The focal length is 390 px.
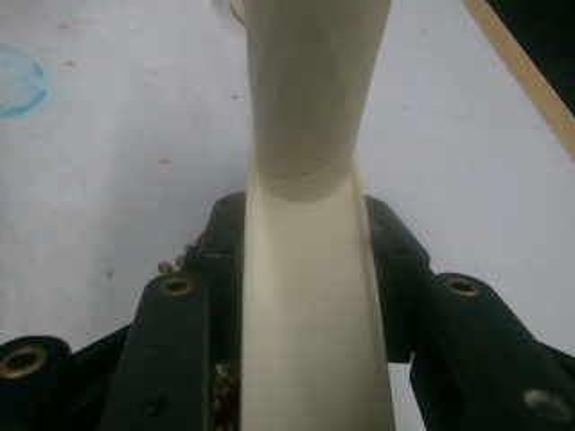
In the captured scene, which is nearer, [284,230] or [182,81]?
[284,230]

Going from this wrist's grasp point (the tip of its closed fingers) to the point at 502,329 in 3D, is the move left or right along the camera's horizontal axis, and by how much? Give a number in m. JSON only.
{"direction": "right", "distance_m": 0.031}

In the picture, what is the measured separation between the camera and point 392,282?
0.266 feet

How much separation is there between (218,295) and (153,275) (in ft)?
0.250

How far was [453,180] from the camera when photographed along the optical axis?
0.814 ft

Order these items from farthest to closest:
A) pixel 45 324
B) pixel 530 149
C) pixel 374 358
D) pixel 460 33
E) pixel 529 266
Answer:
pixel 460 33 → pixel 530 149 → pixel 529 266 → pixel 45 324 → pixel 374 358

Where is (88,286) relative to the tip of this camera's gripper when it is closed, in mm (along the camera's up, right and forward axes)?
(-19, -73, 23)

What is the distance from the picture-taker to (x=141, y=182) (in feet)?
0.545

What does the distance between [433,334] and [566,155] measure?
1.071 ft

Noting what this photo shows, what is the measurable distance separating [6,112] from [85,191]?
52 millimetres

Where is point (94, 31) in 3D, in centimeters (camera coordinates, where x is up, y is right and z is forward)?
(10.0, -10.5, 20.5)

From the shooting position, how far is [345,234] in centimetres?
9.0

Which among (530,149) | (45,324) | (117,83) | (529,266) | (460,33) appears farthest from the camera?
(460,33)

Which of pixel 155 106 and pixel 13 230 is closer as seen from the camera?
pixel 13 230

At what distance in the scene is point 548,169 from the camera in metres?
0.297

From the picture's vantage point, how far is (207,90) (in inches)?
8.33

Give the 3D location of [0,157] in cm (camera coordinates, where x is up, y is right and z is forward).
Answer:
(2.3, -11.4, 14.9)

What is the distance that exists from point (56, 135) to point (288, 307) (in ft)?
0.463

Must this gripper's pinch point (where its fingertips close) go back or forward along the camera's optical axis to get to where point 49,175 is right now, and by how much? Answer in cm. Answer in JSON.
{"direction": "forward", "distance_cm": 3.9}

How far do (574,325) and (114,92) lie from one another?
0.881ft

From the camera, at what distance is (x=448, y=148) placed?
0.266 m

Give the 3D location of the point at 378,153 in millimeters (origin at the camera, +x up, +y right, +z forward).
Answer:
(37, 54, 236)

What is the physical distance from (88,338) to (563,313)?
0.235 metres

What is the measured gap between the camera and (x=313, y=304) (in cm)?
7.9

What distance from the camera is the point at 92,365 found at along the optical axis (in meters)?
0.064

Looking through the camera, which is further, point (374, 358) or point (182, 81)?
point (182, 81)

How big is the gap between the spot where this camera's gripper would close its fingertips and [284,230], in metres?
0.023
